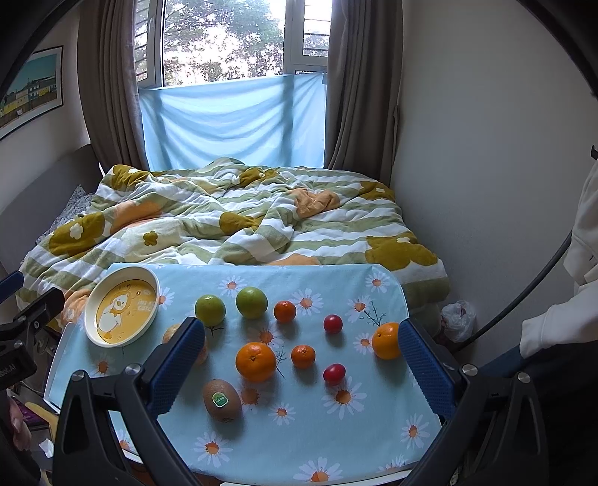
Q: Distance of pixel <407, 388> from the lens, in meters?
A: Pixel <407, 388> sits about 0.284 m away.
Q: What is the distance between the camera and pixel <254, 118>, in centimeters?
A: That's 130.9 cm.
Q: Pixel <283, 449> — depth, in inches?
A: Around 8.7 in.
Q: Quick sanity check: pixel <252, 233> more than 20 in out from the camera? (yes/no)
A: yes
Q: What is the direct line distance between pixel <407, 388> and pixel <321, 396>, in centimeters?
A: I'd say 13.6 cm.
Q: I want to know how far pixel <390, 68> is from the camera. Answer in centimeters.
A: Somewhere near 93.3 cm.
